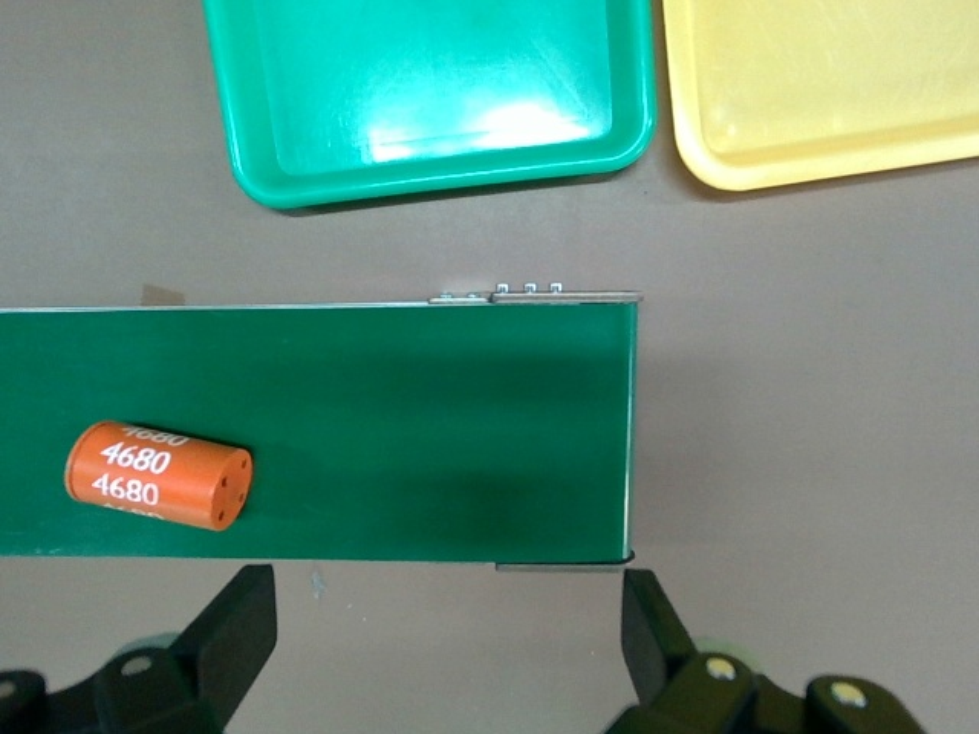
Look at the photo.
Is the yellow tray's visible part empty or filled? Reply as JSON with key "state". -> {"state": "empty"}
What gripper opening do I need for the orange cylinder at (159, 476)? A rough figure will do. Use a full sentence. -> The physical width of the orange cylinder at (159, 476) comes out to 4 centimeters.
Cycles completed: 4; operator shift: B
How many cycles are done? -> 4 cycles
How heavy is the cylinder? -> Can't tell from the photo.
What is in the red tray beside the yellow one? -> The tray beside the yellow one is green, not red, and no items are visible in it.
Distance of the orange cylinder at (159, 476) relative to the conveyor belt at (413, 430)? A rough figure will do. Use a full sentence. -> Taking depth into account, the conveyor belt at (413, 430) and the orange cylinder at (159, 476) are 13 centimeters apart.
